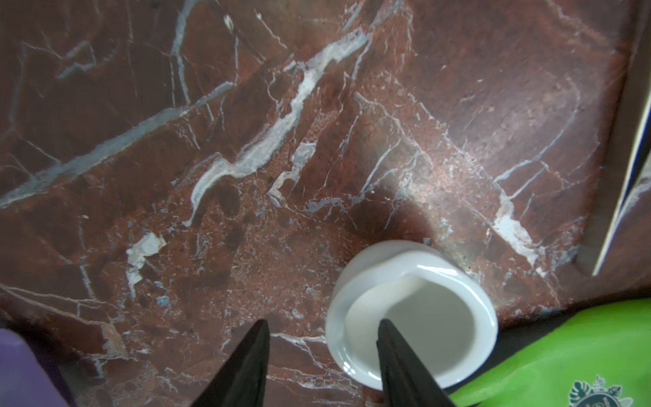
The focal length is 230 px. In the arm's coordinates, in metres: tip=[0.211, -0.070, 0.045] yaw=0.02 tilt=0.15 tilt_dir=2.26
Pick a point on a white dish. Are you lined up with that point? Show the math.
White dish: pixel (422, 317)
Where the gripper would land: (323, 325)
Offset right in the picture ≈ 0.051 m
Offset up in the picture ≈ -0.014 m (measured parallel to the ground, though from here the point appears above the landing spot)
Picture right, in the arm's axes = (cos(yaw), sin(yaw)) = (cos(0.02), sin(0.02)) = (1.000, 0.020)
Picture up, in the arm's axes = (-sin(yaw), cos(yaw)) = (-0.020, 1.000)
Move = offset right × picture right + offset up × picture up = 0.051 × (1.000, 0.020) + (-0.014) × (-0.020, 1.000) = (0.051, -0.013) m
Target = tip + move = (0.211, -0.070) + (0.051, -0.013) = (0.262, -0.083) m
Distance to move = √(0.051² + (-0.013)²) = 0.053 m
Lined up (within 0.02 m)? 0.053 ≥ 0.02, so no
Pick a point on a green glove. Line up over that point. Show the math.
Green glove: pixel (564, 352)
Where the gripper would land: (323, 325)
Offset right in the picture ≈ 0.127 m
Offset up in the picture ≈ -0.033 m
Picture right, in the arm's axes = (cos(yaw), sin(yaw)) = (cos(0.02), sin(0.02)) = (1.000, 0.020)
Picture up, in the arm's axes = (-sin(yaw), cos(yaw)) = (-0.020, 1.000)
Move = offset right × picture right + offset up × picture up = 0.127 × (1.000, 0.020) + (-0.033) × (-0.020, 1.000) = (0.128, -0.030) m
Target = tip + move = (0.211, -0.070) + (0.128, -0.030) = (0.339, -0.100) m
Distance to move = √(0.128² + (-0.030)²) = 0.131 m
Lined up before moving (within 0.02 m)? 0.131 ≥ 0.02, so no
